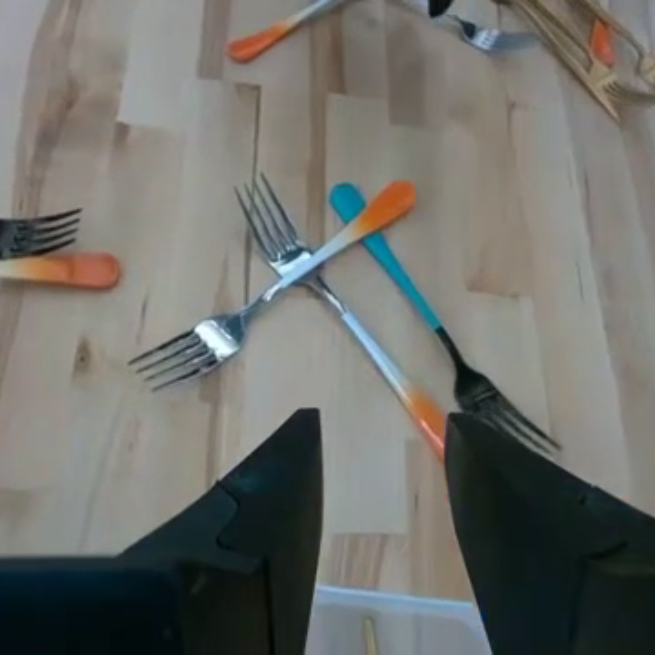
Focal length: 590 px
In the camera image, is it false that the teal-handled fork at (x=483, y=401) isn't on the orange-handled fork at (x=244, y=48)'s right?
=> yes
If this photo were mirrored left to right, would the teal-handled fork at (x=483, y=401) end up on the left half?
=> yes
